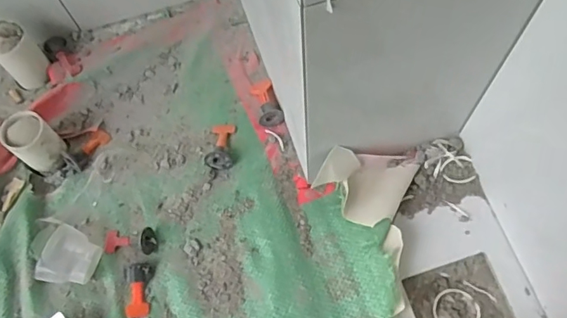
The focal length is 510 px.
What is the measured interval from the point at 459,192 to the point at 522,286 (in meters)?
0.121

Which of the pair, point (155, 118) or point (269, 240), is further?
point (155, 118)

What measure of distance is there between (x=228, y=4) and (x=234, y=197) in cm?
29.3

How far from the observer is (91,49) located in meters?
0.720

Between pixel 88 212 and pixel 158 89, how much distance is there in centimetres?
18.1

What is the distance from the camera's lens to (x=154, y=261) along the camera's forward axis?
0.584 m

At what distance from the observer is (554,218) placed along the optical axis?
2.072 feet

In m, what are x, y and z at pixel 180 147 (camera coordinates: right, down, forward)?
(-0.129, -0.014, 0.641)

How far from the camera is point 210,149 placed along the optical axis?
633mm

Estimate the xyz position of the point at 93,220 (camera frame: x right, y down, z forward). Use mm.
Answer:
(-228, 74, 617)

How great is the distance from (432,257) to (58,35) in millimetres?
572

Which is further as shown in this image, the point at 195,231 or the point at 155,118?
the point at 155,118

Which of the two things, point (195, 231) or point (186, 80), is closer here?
point (195, 231)

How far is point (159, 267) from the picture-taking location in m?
0.581

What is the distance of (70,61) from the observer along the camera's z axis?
69.9 cm

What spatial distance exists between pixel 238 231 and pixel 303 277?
0.091 metres

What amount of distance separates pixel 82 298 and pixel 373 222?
336 millimetres

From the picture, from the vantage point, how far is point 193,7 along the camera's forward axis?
731 mm

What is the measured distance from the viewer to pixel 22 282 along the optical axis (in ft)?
1.905

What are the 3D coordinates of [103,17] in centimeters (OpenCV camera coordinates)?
(-25.5, -20.1, 72.3)

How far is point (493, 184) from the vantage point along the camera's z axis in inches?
25.90
